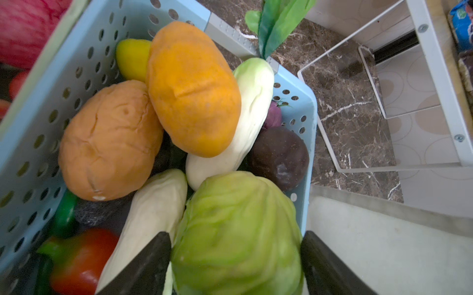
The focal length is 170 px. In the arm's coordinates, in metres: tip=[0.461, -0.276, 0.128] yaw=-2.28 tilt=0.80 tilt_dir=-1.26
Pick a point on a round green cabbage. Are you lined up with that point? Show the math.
Round green cabbage: pixel (235, 217)
Spot straight below the gripper: (233, 243)
Error right in the picture: about -0.007 m
Error up in the picture: about 0.017 m
Picture right, in the arm's axes = (cos(yaw), sin(yaw)) = (cos(-2.28), sin(-2.28)) = (-0.651, -0.759)
Picture up, in the arm's axes = (-sin(yaw), cos(yaw)) = (0.759, -0.651)
Move = error right * picture right + error up * picture up = -0.007 * (-0.651, -0.759) + 0.017 * (0.759, -0.651) = (0.017, -0.006) m
Target = tip + move = (0.461, -0.276) + (0.017, -0.006) = (0.478, -0.282) m
Length of the move = sqrt(0.017^2 + (-0.006)^2) = 0.018 m
Lined up (within 0.02 m)? 0.018 < 0.02, so yes
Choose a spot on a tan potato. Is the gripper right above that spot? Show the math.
Tan potato: pixel (107, 137)
Spot straight below the gripper: (233, 243)
Error right in the picture: about -0.067 m
Error up in the picture: about 0.057 m
Picture right, in the arm's axes = (cos(yaw), sin(yaw)) = (cos(-2.28), sin(-2.28)) = (-0.651, -0.759)
Picture up, in the arm's axes = (-sin(yaw), cos(yaw)) = (0.759, -0.651)
Move = error right * picture right + error up * picture up = -0.067 * (-0.651, -0.759) + 0.057 * (0.759, -0.651) = (0.087, 0.014) m
Target = tip + move = (0.461, -0.276) + (0.087, 0.014) = (0.548, -0.262) m
Length of the move = sqrt(0.087^2 + 0.014^2) = 0.088 m
Lined up (within 0.02 m)? 0.088 >= 0.02, so no
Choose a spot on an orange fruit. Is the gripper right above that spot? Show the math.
Orange fruit: pixel (192, 86)
Spot straight below the gripper: (233, 243)
Error right in the picture: about -0.029 m
Error up in the picture: about 0.079 m
Picture right, in the arm's axes = (cos(yaw), sin(yaw)) = (cos(-2.28), sin(-2.28)) = (-0.651, -0.759)
Picture up, in the arm's axes = (-sin(yaw), cos(yaw)) = (0.759, -0.651)
Move = error right * picture right + error up * picture up = -0.029 * (-0.651, -0.759) + 0.079 * (0.759, -0.651) = (0.079, -0.029) m
Target = tip + move = (0.461, -0.276) + (0.079, -0.029) = (0.540, -0.305) m
Length of the move = sqrt(0.079^2 + (-0.029)^2) = 0.084 m
Lined up (within 0.02 m)? 0.084 >= 0.02, so no
